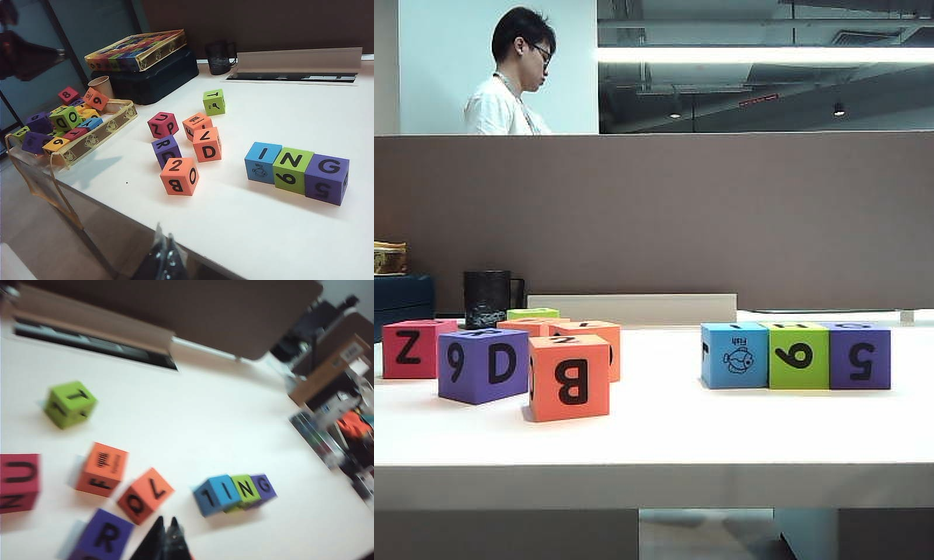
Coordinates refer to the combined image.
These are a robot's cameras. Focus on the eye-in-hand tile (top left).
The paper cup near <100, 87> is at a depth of 0.920 meters.
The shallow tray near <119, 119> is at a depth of 0.789 meters.
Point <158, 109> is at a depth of 0.844 meters.
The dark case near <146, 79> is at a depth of 0.844 meters.
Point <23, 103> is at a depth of 2.602 meters.
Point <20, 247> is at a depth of 1.560 meters.
